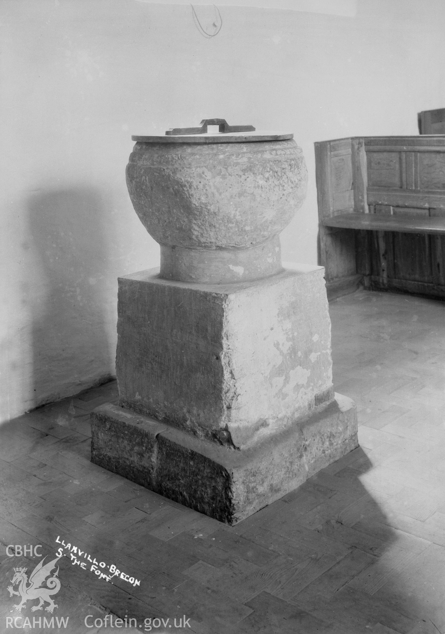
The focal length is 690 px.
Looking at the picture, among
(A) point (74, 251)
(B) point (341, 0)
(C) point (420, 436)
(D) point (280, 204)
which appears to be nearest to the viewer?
(D) point (280, 204)

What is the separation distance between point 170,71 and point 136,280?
5.57 ft

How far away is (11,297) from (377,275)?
3086 mm

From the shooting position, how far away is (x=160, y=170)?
238cm

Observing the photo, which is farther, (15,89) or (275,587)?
(15,89)

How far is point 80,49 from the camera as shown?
3.41 meters

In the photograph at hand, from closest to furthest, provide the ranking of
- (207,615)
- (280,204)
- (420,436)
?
1. (207,615)
2. (280,204)
3. (420,436)

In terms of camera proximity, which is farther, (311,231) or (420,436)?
(311,231)

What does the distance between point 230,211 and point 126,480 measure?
3.82 ft

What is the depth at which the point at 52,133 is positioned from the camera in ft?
11.0

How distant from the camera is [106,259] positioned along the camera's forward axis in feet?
12.2

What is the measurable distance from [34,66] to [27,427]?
1.72m

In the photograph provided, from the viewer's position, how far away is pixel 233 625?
1909 millimetres

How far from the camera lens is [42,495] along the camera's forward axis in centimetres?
265

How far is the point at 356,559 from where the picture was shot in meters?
2.17

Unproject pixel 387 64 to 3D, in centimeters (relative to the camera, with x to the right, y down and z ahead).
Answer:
(133, -203, 552)

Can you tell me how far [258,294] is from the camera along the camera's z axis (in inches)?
97.7

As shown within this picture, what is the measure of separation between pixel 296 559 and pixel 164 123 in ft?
8.42

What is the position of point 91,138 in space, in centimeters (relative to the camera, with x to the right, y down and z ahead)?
(-68, -92, 354)

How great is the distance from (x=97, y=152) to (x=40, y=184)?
0.38 m

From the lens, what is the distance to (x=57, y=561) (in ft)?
7.31

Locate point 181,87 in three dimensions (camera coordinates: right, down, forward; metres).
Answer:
(-0.23, -1.31, 3.92)

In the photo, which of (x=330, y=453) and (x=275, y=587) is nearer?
(x=275, y=587)
